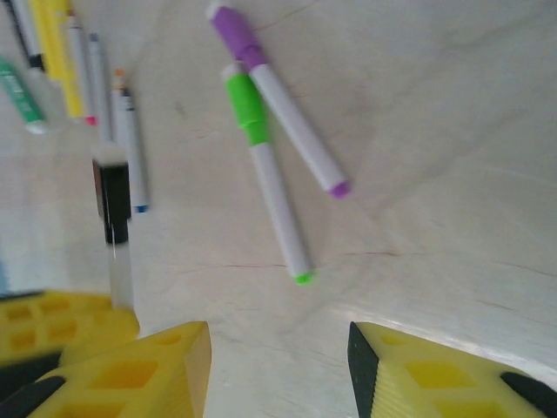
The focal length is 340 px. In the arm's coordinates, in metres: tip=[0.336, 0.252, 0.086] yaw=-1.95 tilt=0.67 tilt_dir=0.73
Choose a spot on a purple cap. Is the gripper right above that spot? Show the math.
Purple cap: at (231, 25)
Going straight down, the gripper lands at: (375, 264)
Error right in the image ≈ -0.069 m
Error up in the image ≈ 0.109 m
Image right, in the arm's axes = (cos(yaw), sin(yaw)) = (cos(-1.95), sin(-1.95)) = (-0.370, -0.929)
Image up, in the arm's axes = (-sin(yaw), cos(yaw)) = (0.929, -0.370)
Move = error right * image right + error up * image up = -0.069 * (-0.370, -0.929) + 0.109 * (0.929, -0.370) = (0.127, 0.024) m
New position = tip + move = (0.336, 0.252) + (0.127, 0.024) = (0.463, 0.276) m
Length of the move = sqrt(0.127^2 + 0.024^2) = 0.129 m
Lined up (within 0.02 m)? 0.129 >= 0.02, so no
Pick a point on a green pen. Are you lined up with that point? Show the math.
Green pen: at (246, 100)
Going straight down, the gripper lands at: (375, 264)
Error right in the image ≈ -0.062 m
Error up in the image ≈ 0.074 m
Image right, in the arm's axes = (cos(yaw), sin(yaw)) = (cos(-1.95), sin(-1.95)) = (-0.370, -0.929)
Image up, in the arm's axes = (-sin(yaw), cos(yaw)) = (0.929, -0.370)
Move = error right * image right + error up * image up = -0.062 * (-0.370, -0.929) + 0.074 * (0.929, -0.370) = (0.092, 0.030) m
New position = tip + move = (0.336, 0.252) + (0.092, 0.030) = (0.428, 0.282) m
Length of the move = sqrt(0.092^2 + 0.030^2) = 0.097 m
Lined up (within 0.02 m)? 0.097 >= 0.02, so no
